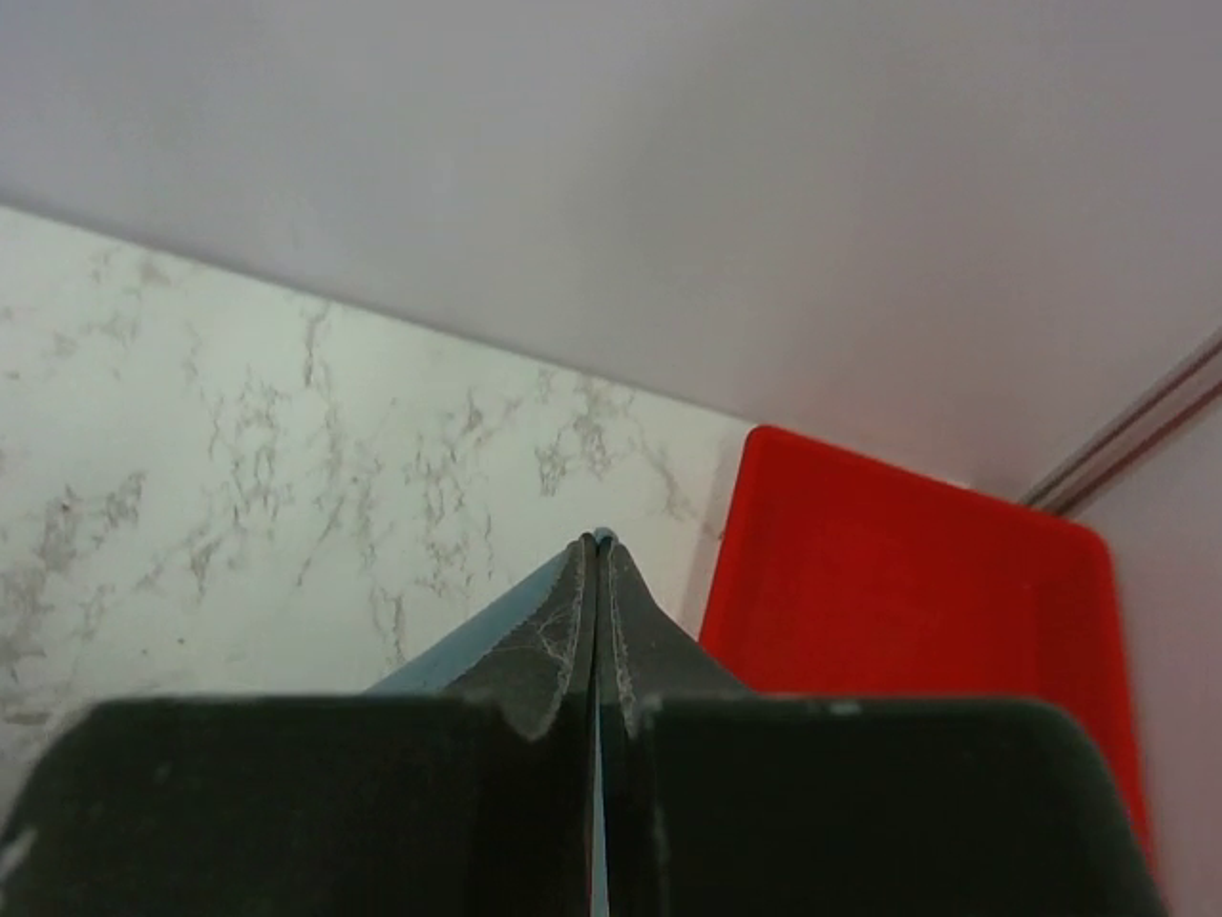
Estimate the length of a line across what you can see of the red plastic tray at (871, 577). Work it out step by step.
True span ≈ 29.4 cm
Edge pixels: (725, 528), (1126, 692)
Apparent span = √((1126 − 725)² + (692 − 528)²) = 433 px
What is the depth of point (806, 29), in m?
0.422
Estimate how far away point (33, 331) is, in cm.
63.1
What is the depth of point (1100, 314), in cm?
51.5
